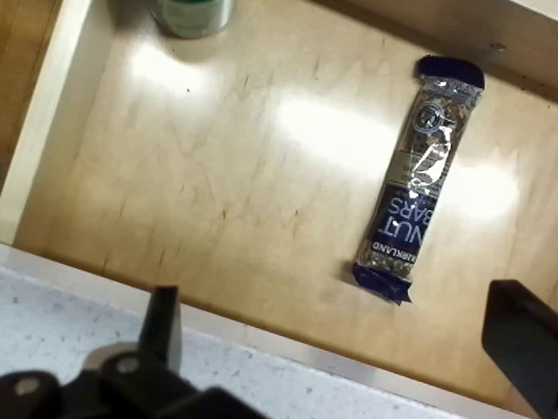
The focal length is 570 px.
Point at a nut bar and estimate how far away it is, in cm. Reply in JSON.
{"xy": [416, 186], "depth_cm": 36.4}
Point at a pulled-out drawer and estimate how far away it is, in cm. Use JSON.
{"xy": [222, 224], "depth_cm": 37.8}
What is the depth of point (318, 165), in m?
0.377
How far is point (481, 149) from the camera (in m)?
0.384
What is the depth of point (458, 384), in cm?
40.8
